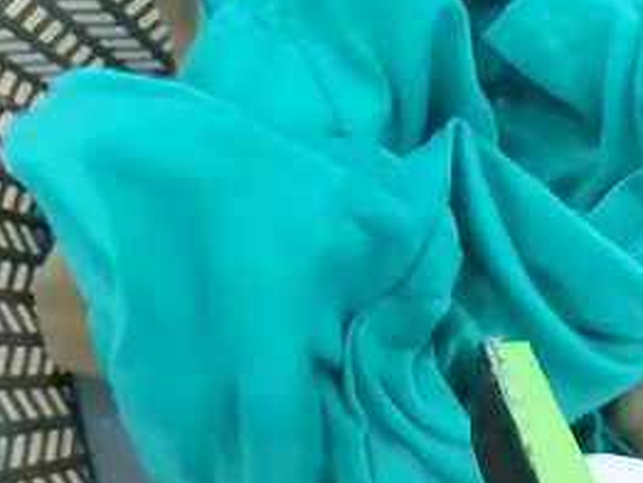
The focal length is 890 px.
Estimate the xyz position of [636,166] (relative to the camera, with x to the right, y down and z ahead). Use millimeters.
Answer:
(71, -16, 192)

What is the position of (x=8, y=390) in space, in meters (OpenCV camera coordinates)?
(-0.118, 0.057, 0.322)

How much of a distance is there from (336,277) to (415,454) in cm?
4.8

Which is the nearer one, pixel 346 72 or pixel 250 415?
pixel 250 415

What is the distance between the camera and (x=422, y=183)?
0.621 feet

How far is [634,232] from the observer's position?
189mm

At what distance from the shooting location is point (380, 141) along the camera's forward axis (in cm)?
21.1

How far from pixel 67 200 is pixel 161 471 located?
72 millimetres

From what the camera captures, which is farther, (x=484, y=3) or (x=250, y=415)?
(x=484, y=3)

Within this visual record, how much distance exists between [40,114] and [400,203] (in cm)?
7.7

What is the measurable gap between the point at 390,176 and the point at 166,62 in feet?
0.67

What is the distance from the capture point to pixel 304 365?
0.586ft

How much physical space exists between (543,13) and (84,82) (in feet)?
0.34

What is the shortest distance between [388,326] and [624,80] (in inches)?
2.99

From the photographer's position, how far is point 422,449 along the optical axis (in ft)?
0.64

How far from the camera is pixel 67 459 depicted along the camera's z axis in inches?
13.67

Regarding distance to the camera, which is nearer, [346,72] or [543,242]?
[543,242]

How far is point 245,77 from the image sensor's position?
21.6 centimetres

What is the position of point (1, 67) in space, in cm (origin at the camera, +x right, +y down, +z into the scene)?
(-12.8, -6.6, 33.4)

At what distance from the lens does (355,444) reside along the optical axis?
0.19 meters

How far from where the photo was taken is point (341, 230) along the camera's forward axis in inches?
7.01
